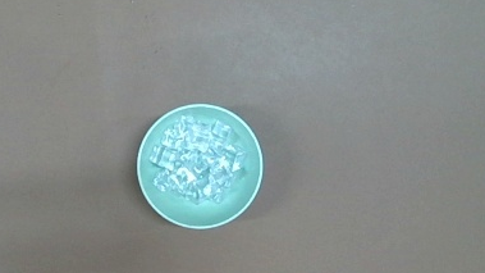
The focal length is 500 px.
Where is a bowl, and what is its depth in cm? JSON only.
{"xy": [179, 212], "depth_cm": 56.3}
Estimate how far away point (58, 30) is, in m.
0.57
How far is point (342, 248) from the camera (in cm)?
59.0
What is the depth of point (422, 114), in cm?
56.5
